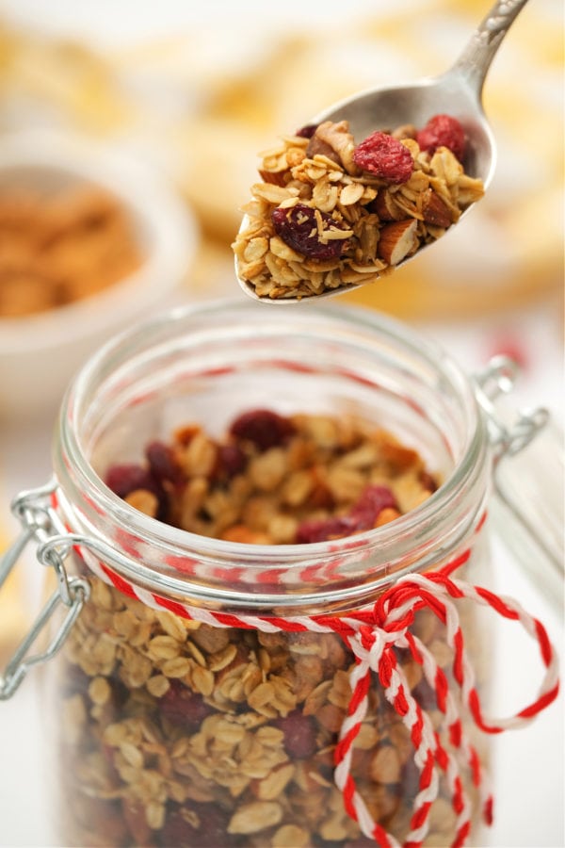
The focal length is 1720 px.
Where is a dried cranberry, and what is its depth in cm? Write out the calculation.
Position in the image: (307, 232)
Opposite edges: (272, 212), (343, 251)
Size in the image = √((343 - 272)² + (251 - 212)²) = 81 px
Actual size ≈ 1.5 cm
Depth = focal length · actual size / size in the image = 1720 · 1.5 / 81 = 31.9 cm
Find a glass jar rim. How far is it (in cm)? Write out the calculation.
Position in the image: (277, 552)
Opposite edges: (55, 450), (484, 462)
Size in the image = √((484 - 55)² + (462 - 450)²) = 429 px
Actual size ≈ 8.6 cm
Depth = focal length · actual size / size in the image = 1720 · 8.6 / 429 = 34.5 cm
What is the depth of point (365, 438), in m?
0.401
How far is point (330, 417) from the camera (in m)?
0.405
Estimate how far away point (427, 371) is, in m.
0.380
